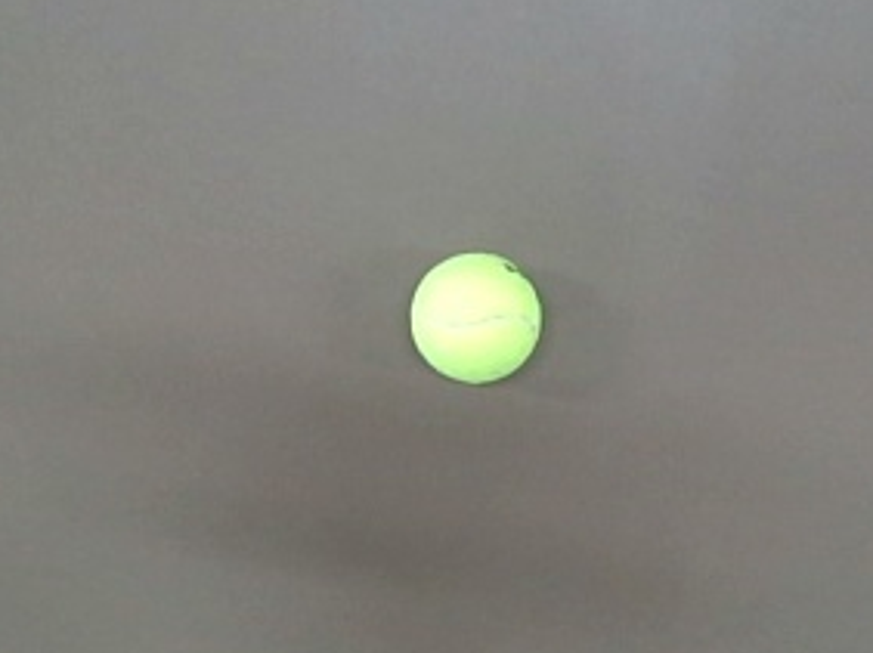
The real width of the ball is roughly 67 mm.
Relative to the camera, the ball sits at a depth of 593 mm.
